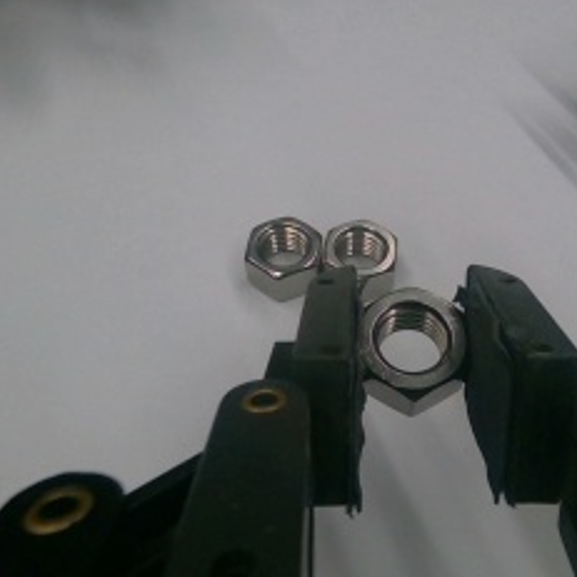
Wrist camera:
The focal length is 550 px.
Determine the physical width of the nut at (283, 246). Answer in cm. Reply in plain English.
The breadth of the nut at (283, 246) is about 2.0cm.

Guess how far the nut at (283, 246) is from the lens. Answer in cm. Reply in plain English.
The z-distance from the camera to the nut at (283, 246) is 16.0cm.

